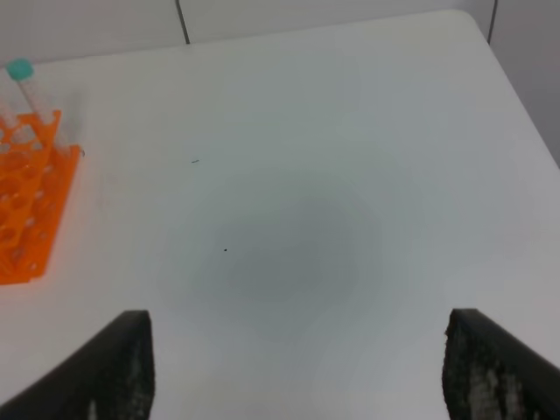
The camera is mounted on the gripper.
1. Project the fingertip-to-test tube at <20, 69> vector onto the approach axis: how long is it, in cm? A rough figure will do. Format: JSON
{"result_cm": 38}
2. Is the test tube at <20, 69> on the left or right of the gripper as seen in the photo? Format: JSON
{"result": "left"}
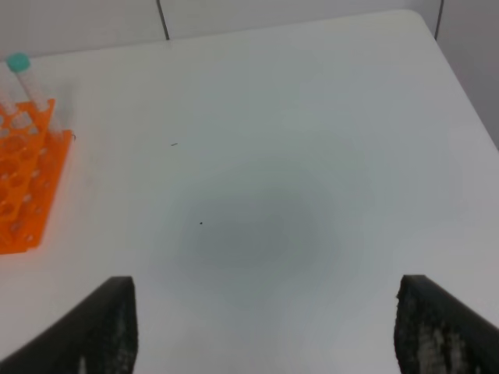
3. Project the fingertip-to-test tube at <18, 61> vector onto the approach axis: how long is it, in cm? A rough figure will do. Format: JSON
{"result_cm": 38}
4. Is the test tube at <18, 61> on the left or right of the gripper as seen in the photo? Format: JSON
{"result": "left"}
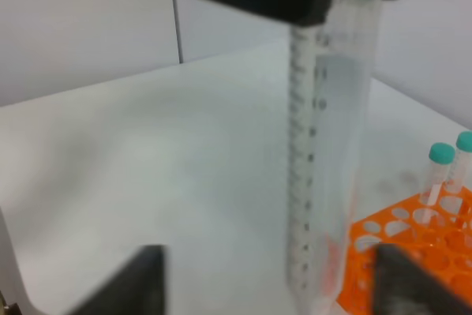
5. Project the fingertip-to-test tube at <469, 140> vector onto the approach axis: how long is it, in cm? A rough figure will do. Format: JSON
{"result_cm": 32}
6. Is the teal cap at <440, 152> on the left or right of the gripper as seen in the photo? Format: JSON
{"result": "right"}
